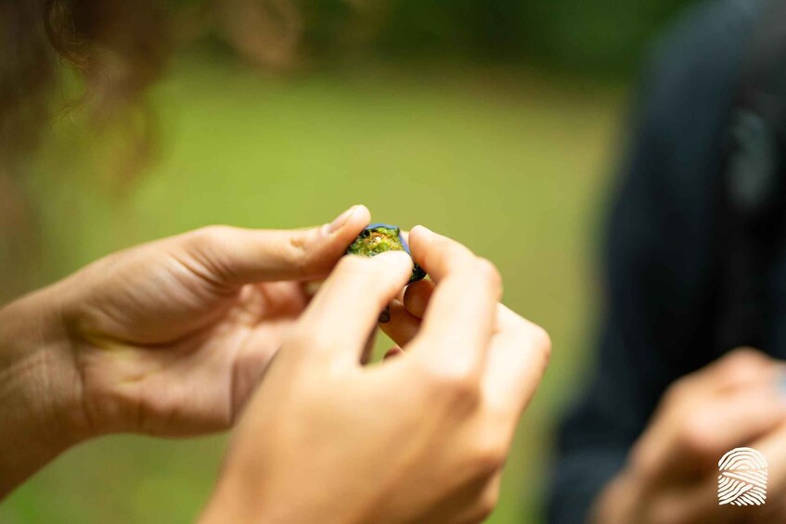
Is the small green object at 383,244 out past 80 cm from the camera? no
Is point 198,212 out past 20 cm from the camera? yes
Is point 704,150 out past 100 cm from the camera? no
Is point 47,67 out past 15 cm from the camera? yes
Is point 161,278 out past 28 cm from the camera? yes
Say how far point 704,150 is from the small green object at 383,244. 15.6 cm
